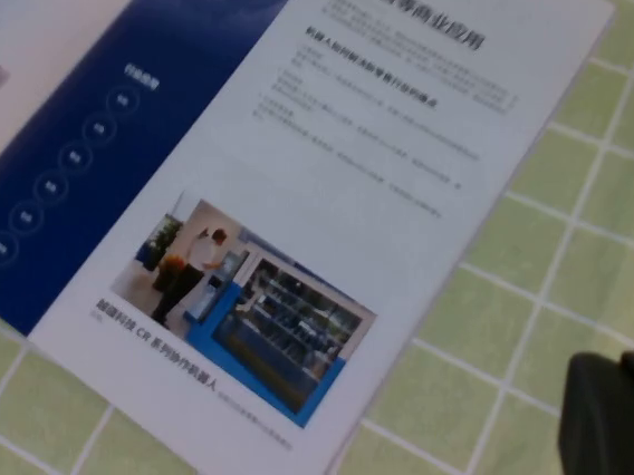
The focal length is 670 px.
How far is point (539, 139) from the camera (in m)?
0.323
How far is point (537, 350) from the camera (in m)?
0.291
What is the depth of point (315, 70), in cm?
33.6
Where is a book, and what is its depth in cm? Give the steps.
Position in the image: (239, 202)
Endpoints: (94, 40), (452, 268)
Size in pixels = √((452 - 94)² + (268 - 40)²) = 424 px
Physical size ≈ 21.1 cm
Distance from the camera = focal length × physical size / size in pixels = 670 × 21.1 / 424 = 33.3 cm
